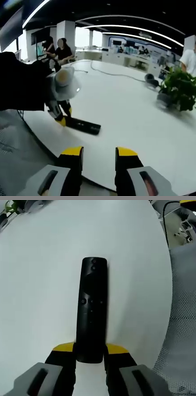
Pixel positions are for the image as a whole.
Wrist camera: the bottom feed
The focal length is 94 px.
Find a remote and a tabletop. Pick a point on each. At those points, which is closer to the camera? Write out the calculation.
Remote: at (91, 309), depth ≈ 10.8 cm
Tabletop: at (33, 271), depth ≈ 14.5 cm
Depths: 10.8 < 14.5
Answer: remote
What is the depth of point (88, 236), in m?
0.156
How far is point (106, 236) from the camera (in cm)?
15.5
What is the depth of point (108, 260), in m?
0.143
